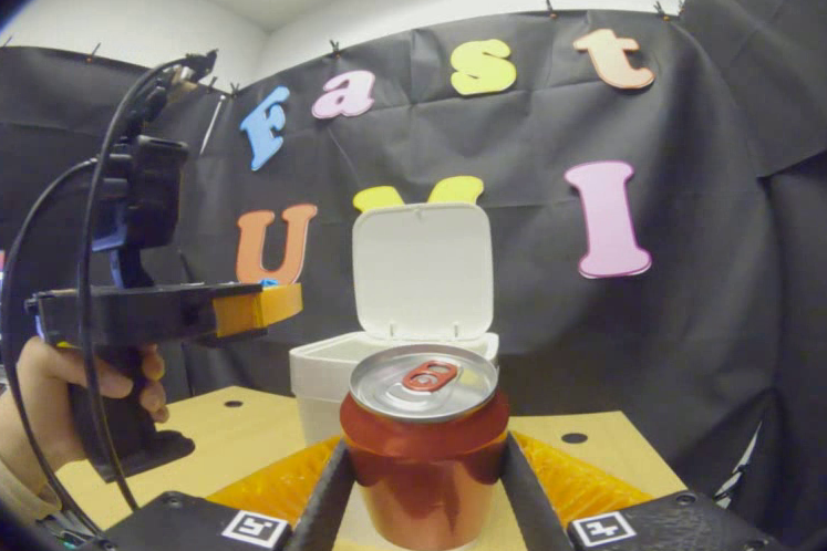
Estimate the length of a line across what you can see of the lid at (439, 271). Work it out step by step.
Physical span ≈ 19.5 cm
Edge pixels: (353, 271), (492, 271)
Span in pixels = 492 − 353 = 139 px
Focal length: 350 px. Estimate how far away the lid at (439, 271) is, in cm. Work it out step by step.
Distance from the camera = focal length × physical span ÷ span in pixels = 350 × 19.5 ÷ 139 = 49.1 cm
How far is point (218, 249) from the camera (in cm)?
106.3
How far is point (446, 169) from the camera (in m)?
0.87
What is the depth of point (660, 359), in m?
0.68
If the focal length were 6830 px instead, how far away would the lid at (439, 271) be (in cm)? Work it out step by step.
Distance from the camera = focal length × physical span ÷ span in pixels = 6830 × 19.5 ÷ 139 = 958.2 cm
